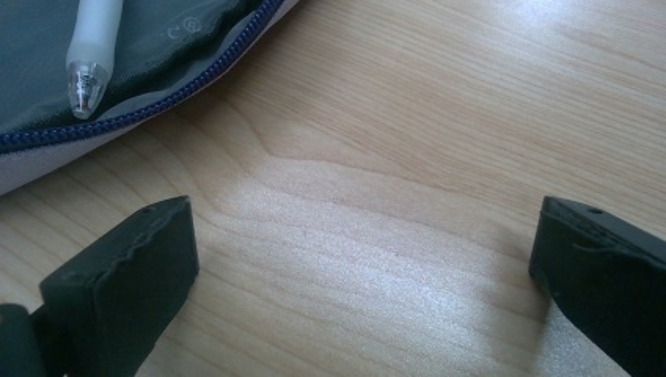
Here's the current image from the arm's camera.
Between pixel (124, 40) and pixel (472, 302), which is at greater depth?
Pixel (124, 40)

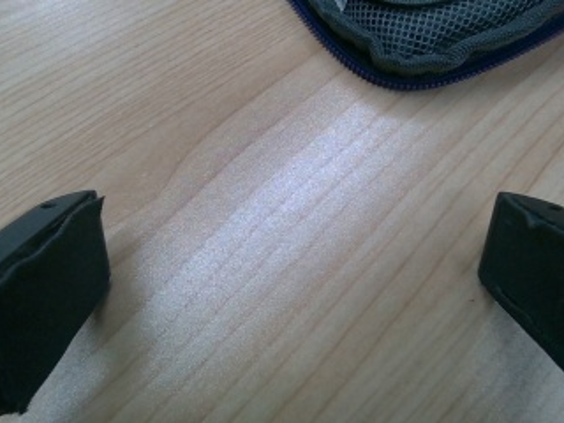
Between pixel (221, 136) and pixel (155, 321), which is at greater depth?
Pixel (221, 136)

